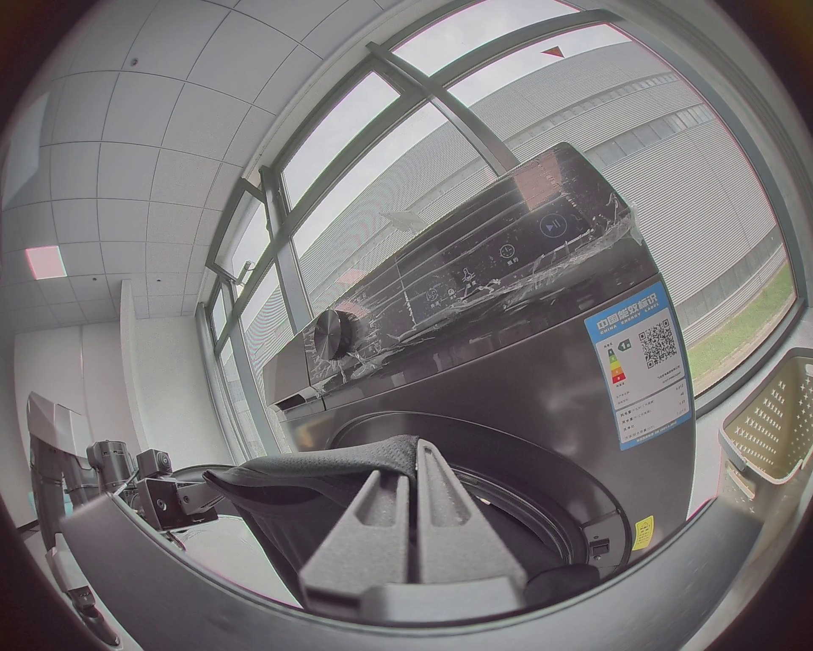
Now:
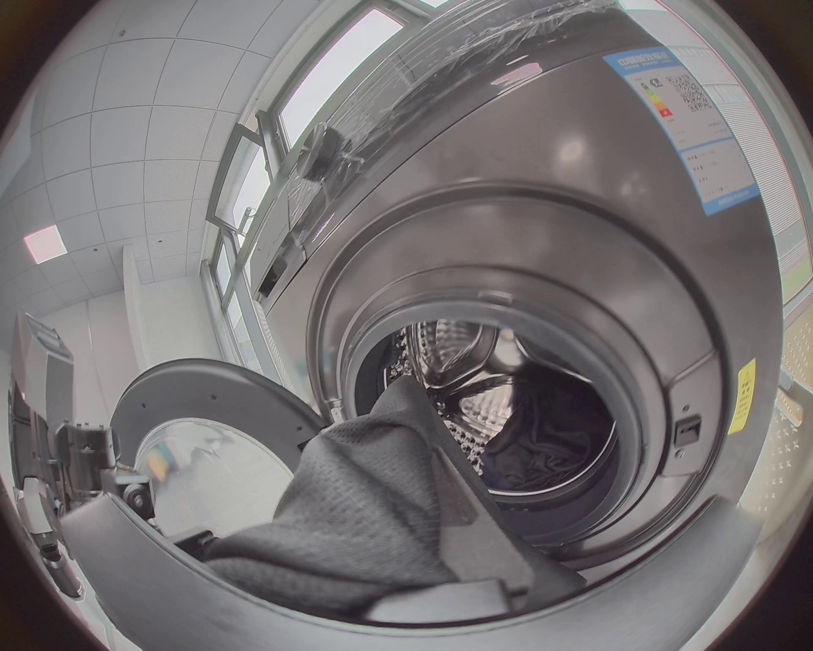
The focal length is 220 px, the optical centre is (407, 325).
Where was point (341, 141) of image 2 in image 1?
[355, 338]
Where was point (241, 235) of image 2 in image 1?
[240, 286]
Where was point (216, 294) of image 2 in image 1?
[210, 337]
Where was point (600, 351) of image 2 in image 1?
[532, 511]
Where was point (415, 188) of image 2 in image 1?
[416, 404]
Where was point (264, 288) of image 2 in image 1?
[280, 404]
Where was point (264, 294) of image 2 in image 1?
[280, 407]
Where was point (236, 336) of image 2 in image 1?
[227, 382]
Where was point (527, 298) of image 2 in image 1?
[488, 481]
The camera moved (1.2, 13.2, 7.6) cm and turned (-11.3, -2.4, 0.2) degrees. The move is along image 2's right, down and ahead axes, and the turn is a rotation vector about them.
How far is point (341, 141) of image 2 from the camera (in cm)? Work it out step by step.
Match in image 1: (355, 338)
Lens distortion: too large to triangulate
Depth ≈ 15.6 cm
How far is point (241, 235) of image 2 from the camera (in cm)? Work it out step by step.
Match in image 1: (240, 286)
Lens distortion: too large to triangulate
Depth ≈ 186.3 cm
